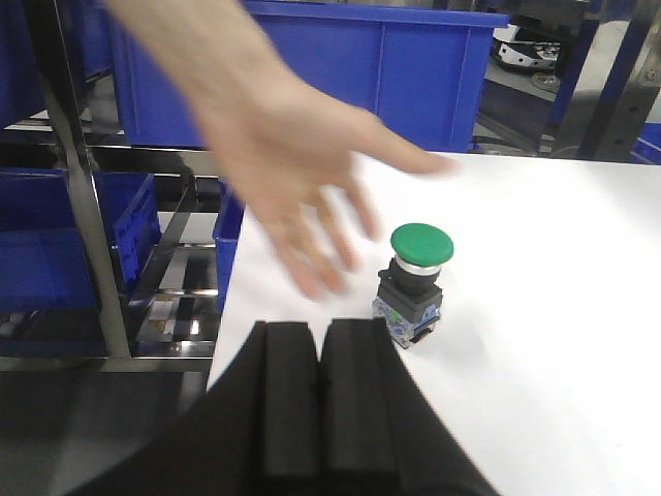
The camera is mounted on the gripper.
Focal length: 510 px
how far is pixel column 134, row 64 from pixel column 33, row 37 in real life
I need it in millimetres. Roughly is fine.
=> Roughly 108 millimeters
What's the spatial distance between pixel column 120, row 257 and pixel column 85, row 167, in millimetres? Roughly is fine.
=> Roughly 181 millimeters
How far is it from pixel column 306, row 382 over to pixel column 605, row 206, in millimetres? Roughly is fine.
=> Roughly 484 millimeters
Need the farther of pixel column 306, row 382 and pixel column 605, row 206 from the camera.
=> Pixel column 605, row 206
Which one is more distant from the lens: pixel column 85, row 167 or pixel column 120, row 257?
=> Pixel column 120, row 257
